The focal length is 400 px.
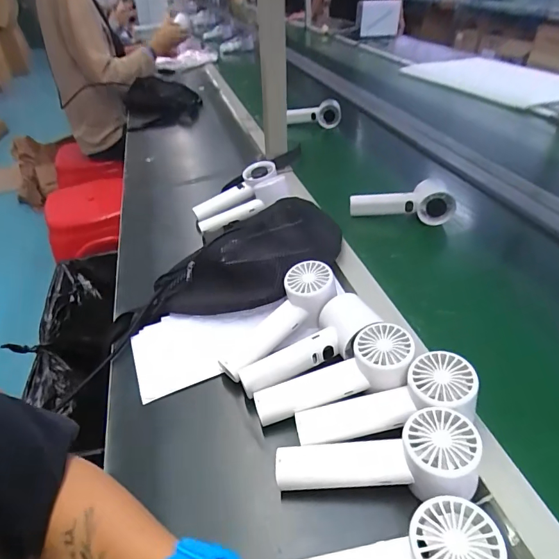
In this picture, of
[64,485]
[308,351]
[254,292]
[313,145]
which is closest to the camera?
[64,485]

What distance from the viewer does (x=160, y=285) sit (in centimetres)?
52.9

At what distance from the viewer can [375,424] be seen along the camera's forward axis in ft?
1.12

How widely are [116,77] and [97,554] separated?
150.6 cm

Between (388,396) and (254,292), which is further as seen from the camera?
(254,292)

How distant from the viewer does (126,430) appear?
40.1 centimetres

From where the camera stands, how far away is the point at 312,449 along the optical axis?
13.23 inches

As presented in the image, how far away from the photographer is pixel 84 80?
1.35 meters

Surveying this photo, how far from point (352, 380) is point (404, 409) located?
2.13 inches

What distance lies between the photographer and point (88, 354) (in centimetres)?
71.3

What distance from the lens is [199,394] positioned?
419 mm

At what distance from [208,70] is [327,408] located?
1611mm

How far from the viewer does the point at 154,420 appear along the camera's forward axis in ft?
1.33

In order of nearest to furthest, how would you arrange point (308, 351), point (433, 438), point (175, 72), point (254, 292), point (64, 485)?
point (64, 485) < point (433, 438) < point (308, 351) < point (254, 292) < point (175, 72)

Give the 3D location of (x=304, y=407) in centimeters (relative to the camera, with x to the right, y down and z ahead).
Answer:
(2.3, 11.6, 36.8)

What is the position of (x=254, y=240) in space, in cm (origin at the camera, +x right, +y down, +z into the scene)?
(-3.4, -5.2, 54.6)

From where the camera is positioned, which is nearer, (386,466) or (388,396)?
(386,466)

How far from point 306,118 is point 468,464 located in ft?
3.02

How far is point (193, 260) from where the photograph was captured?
20.18 inches

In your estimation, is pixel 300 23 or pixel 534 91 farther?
pixel 300 23

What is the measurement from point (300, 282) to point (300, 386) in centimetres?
11.6

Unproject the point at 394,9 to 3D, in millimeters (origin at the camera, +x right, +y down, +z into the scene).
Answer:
(463, -1088, 1626)

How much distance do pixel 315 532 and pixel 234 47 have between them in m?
1.93
